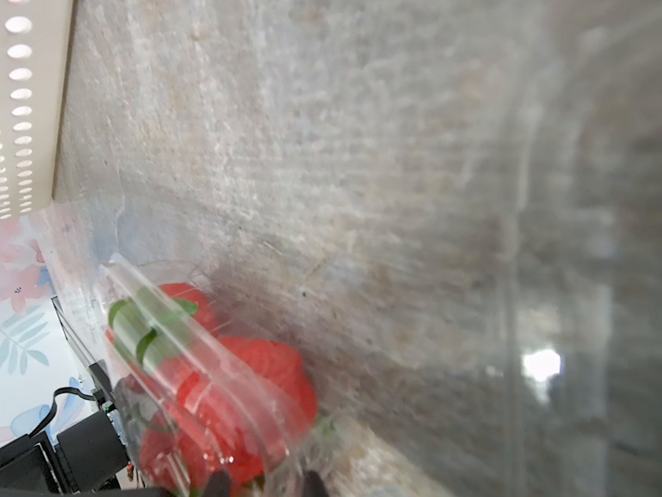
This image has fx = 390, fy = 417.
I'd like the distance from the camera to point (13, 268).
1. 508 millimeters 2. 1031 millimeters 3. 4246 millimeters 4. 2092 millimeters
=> 1
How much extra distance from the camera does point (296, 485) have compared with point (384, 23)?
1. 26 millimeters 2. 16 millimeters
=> 1
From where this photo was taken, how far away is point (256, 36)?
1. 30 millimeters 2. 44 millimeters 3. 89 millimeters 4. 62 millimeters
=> 3
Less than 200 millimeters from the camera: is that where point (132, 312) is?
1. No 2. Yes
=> 2
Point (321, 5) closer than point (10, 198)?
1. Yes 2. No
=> 1
